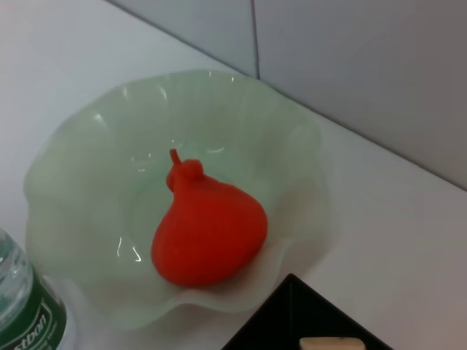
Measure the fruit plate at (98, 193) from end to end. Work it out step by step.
Real size ≈ 20.9 cm
Endpoints: (29, 220), (319, 174)
Size in the image = √((319 - 29)² + (220 - 174)²) = 294 px
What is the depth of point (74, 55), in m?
0.551
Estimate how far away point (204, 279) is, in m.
0.313
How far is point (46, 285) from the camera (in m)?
0.294
